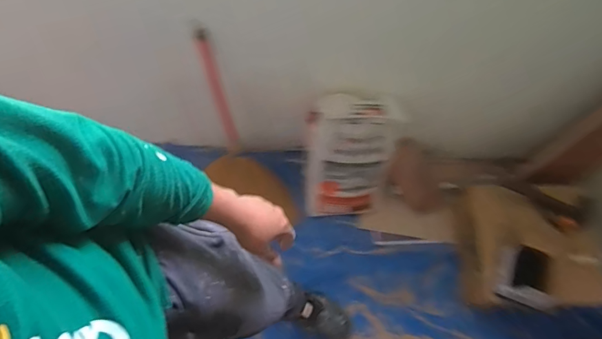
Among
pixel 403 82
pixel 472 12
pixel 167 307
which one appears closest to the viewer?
pixel 167 307

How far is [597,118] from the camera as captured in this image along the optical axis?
1.044 m

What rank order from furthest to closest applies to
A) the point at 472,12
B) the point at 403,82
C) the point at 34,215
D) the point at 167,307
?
the point at 403,82
the point at 472,12
the point at 167,307
the point at 34,215

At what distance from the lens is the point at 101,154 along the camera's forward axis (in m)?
0.359

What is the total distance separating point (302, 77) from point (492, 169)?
0.831 m

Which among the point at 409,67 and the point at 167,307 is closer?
the point at 167,307

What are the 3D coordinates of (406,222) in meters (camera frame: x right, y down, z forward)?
(0.389, 0.194, 1.435)

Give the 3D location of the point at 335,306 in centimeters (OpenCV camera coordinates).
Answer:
(11.1, 44.6, 127.4)

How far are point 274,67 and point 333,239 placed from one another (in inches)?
26.00

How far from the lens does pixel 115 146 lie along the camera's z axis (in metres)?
0.381

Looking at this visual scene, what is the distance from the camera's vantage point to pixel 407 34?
1026mm

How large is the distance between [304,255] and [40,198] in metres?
1.192

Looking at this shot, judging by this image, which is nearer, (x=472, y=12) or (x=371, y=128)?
(x=472, y=12)

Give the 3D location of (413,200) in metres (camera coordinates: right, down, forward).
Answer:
(0.416, 0.113, 1.443)

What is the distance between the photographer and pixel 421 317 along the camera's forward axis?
4.373ft

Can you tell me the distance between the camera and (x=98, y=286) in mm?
353

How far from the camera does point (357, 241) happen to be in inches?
56.16

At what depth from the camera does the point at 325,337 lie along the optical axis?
1270 mm

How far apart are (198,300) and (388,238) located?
99.1cm

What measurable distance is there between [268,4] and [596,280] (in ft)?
3.878

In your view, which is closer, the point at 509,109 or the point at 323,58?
the point at 323,58

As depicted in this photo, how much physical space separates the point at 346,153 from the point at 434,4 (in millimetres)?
473

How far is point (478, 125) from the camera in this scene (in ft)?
4.169
